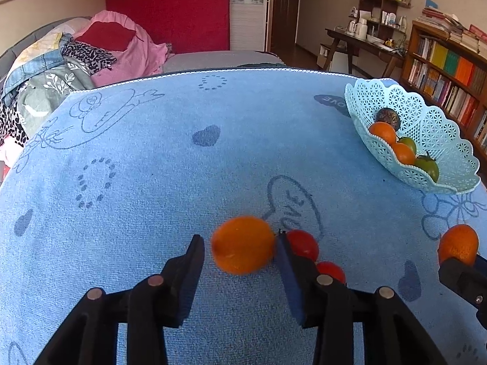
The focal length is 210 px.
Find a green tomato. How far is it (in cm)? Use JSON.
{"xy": [404, 140], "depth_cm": 19.9}
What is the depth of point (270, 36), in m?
2.71
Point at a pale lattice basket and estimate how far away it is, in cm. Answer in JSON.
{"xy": [362, 107], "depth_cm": 25.5}
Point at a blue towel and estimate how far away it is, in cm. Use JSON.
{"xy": [137, 166], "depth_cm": 19.5}
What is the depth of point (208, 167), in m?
0.20
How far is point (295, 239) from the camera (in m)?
0.13
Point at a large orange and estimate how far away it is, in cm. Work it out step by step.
Position in the image: (243, 243)
Endpoints: (242, 216), (242, 274)
Span in the image = 274 - 216 = 58 px
True span: about 3.6 cm
Depth = focal length * true span / span in the image = 210 * 3.6 / 58 = 13.0 cm
